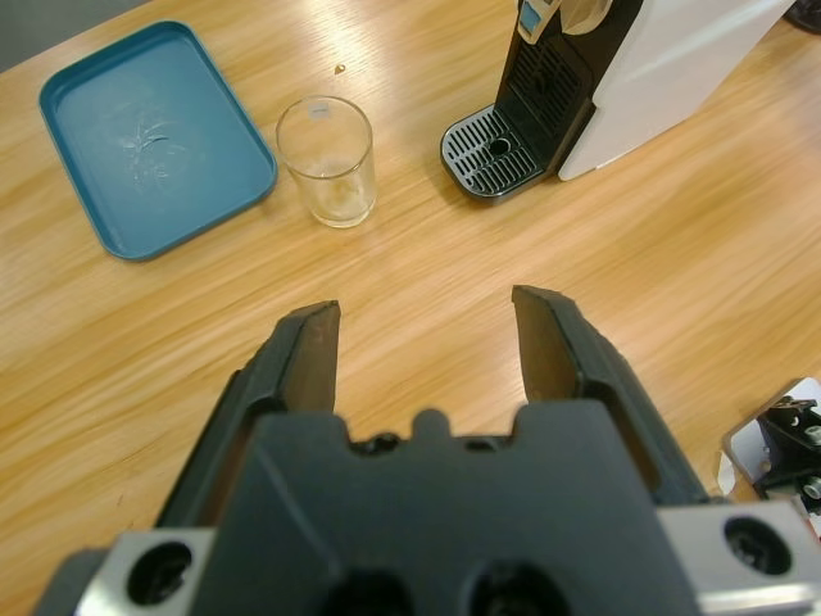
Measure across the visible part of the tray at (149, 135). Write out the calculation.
True size: about 17.3 cm
Opposite edges: (72, 182), (234, 96)
Size in the image = sqrt((234 - 72)^2 + (182 - 96)^2) = 183 px
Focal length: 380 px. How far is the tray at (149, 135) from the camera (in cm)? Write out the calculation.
Distance = focal length * true size / size in the image = 380 * 17.3 / 183 = 35.9 cm
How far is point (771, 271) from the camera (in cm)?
36.2
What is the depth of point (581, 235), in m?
0.363
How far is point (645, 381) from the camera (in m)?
0.335
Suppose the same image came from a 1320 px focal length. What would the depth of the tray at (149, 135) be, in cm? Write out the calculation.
Distance = focal length * true size / size in the image = 1320 * 17.3 / 183 = 124.8 cm
